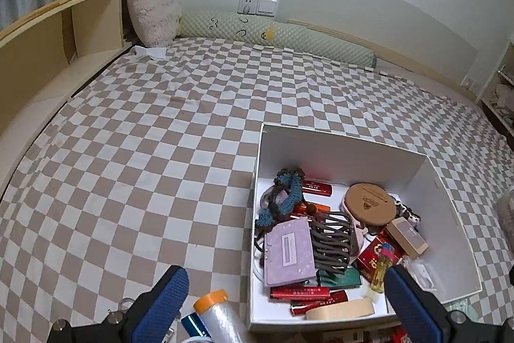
Would the round cork coaster at [370, 203] be cut away before the middle if you cropped the photo bit by bit from its left side?
=> no
Which way should the round cork coaster at [370, 203] slide to reach the farther side edge of the photo, right or left?
=> left
